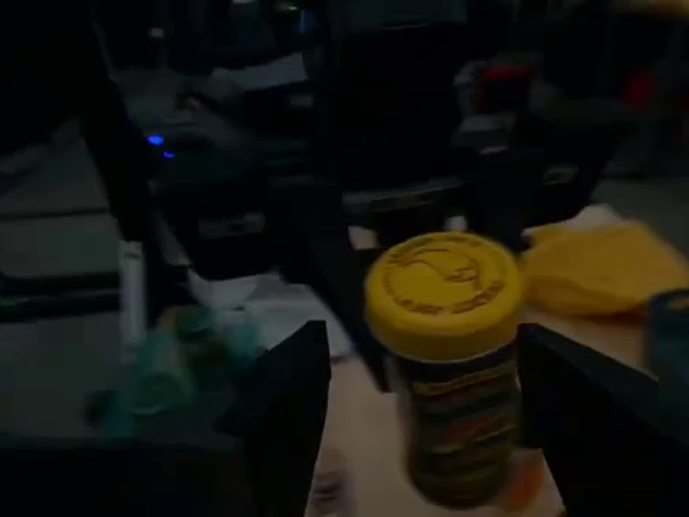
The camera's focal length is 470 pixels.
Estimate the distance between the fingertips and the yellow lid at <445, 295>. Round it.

2 cm

